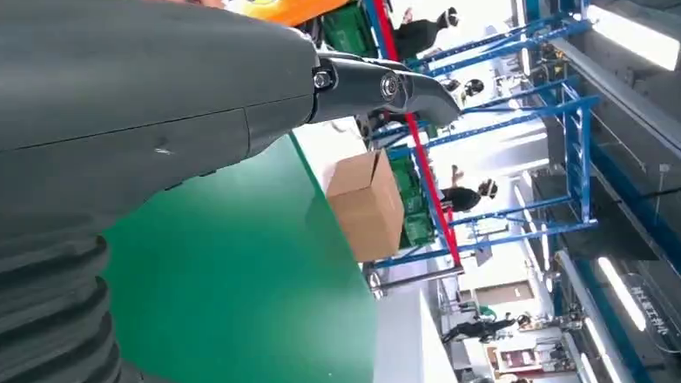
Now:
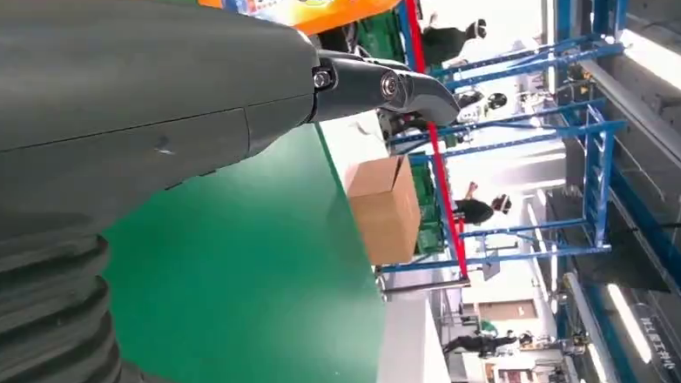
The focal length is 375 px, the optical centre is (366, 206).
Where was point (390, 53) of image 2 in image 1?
[362, 48]
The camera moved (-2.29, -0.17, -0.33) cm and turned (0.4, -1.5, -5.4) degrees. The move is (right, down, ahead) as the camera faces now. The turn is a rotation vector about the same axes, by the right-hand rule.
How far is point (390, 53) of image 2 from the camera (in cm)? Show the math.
Same point in image 1: (362, 48)
Lens distortion: small
With the camera's turn undone = (362, 48) rotated by (-0.4, 1.5, 5.4) degrees = (387, 52)
Parallax in x = 387 - 390 = -3 px, too small to triangulate
Estimated depth ≈ 239.2 cm
